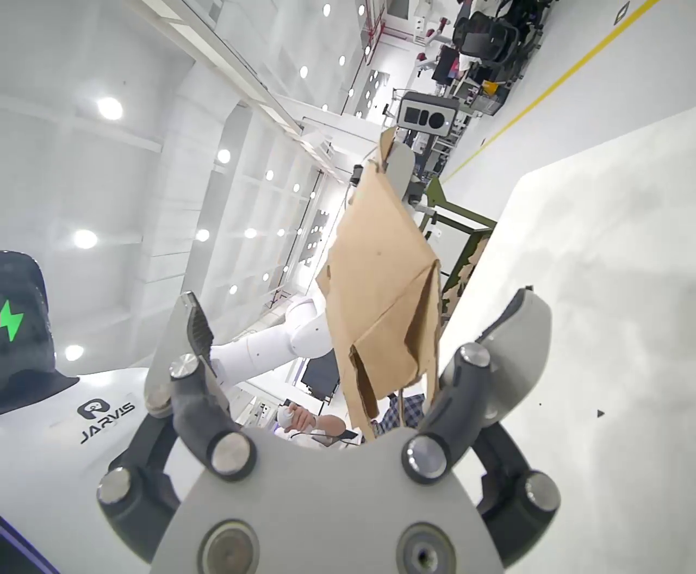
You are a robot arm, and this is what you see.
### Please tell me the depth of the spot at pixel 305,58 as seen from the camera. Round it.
519 centimeters

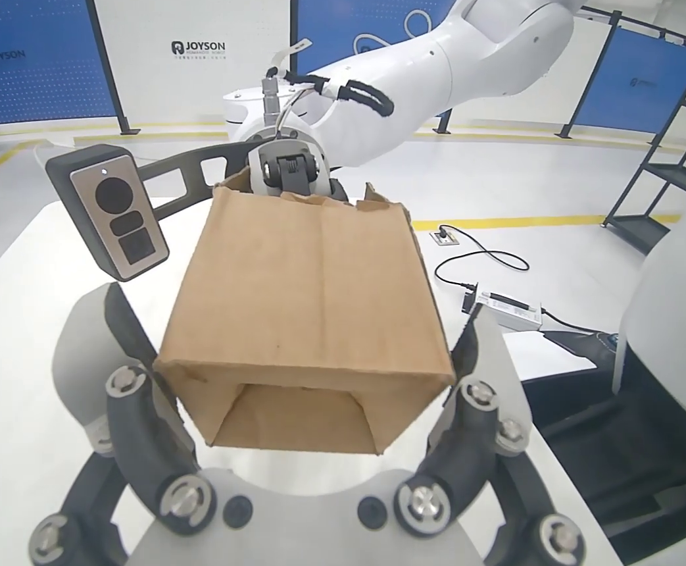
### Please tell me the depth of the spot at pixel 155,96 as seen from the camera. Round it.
239 centimeters

